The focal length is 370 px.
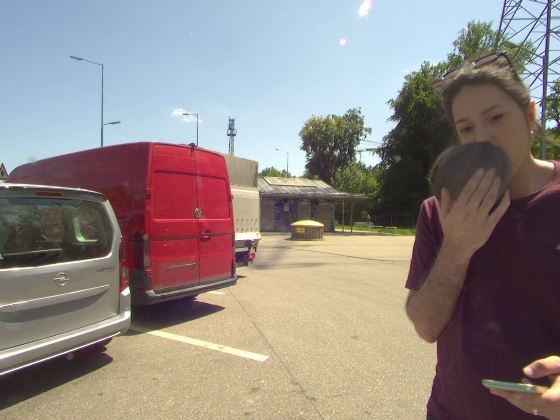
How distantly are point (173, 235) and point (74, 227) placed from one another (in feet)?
4.23

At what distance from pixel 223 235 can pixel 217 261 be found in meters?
0.40

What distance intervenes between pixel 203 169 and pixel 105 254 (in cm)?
225

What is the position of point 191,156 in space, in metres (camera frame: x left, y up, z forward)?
(1.33, 0.76, 5.45)

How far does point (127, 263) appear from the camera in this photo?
4.01m

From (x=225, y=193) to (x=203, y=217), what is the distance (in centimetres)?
71

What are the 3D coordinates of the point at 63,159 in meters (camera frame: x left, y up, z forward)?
(3.72, 0.84, 6.13)

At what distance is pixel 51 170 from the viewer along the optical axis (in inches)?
247

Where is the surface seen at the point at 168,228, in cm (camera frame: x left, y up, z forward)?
(154, -25, 501)

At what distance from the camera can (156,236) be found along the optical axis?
15.9 ft

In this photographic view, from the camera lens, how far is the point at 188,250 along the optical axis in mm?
5250

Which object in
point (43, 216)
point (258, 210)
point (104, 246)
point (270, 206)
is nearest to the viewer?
point (43, 216)

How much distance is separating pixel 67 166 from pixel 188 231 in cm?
253

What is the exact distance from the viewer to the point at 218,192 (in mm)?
5924

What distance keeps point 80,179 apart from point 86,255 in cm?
275

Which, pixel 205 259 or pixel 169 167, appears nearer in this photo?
pixel 169 167

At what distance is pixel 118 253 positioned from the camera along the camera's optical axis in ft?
12.6

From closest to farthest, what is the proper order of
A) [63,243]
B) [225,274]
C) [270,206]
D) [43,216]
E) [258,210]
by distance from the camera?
[43,216] → [63,243] → [225,274] → [258,210] → [270,206]

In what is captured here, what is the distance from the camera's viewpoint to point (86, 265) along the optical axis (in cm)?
343

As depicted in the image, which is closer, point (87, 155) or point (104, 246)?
point (104, 246)

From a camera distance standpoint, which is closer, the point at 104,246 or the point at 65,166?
the point at 104,246

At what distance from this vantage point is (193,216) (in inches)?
213

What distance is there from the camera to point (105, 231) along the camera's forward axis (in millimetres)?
3796
